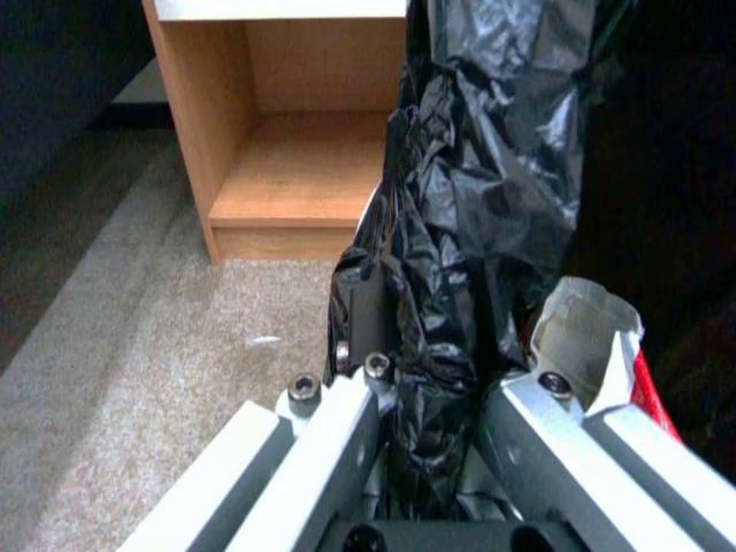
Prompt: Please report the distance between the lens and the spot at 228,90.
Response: around 25.4 inches

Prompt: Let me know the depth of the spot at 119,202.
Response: around 29.0 inches

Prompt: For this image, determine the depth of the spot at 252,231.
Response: around 23.9 inches

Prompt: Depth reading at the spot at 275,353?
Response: around 20.4 inches

